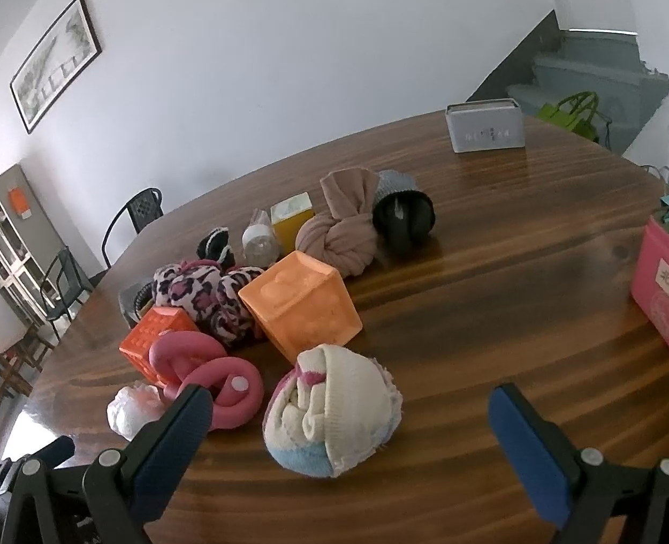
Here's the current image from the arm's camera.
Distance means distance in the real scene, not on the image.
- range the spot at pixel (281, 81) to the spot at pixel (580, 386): 1950 mm.
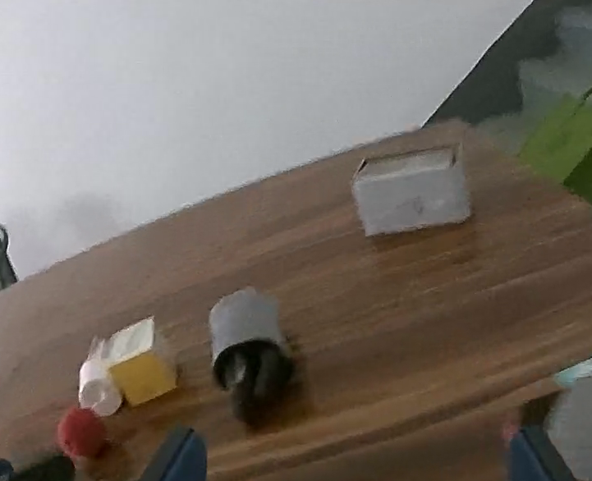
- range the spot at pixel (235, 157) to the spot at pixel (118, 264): 1340 mm.
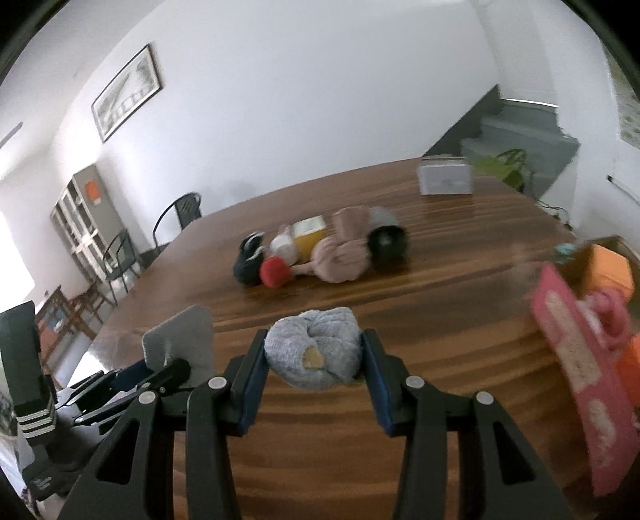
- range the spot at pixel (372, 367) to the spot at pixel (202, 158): 2322 mm.
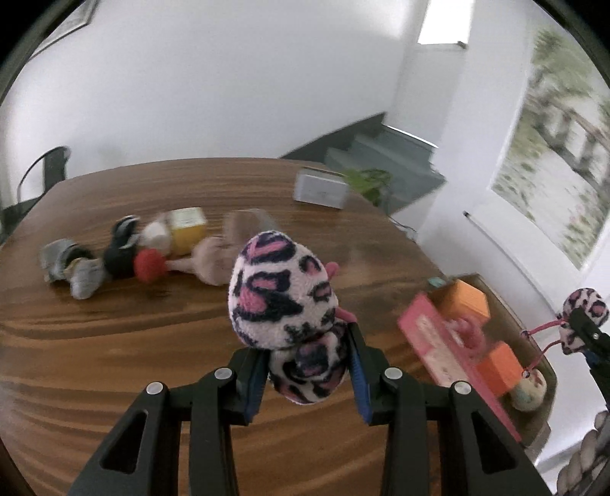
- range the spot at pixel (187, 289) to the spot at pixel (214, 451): 241 mm.
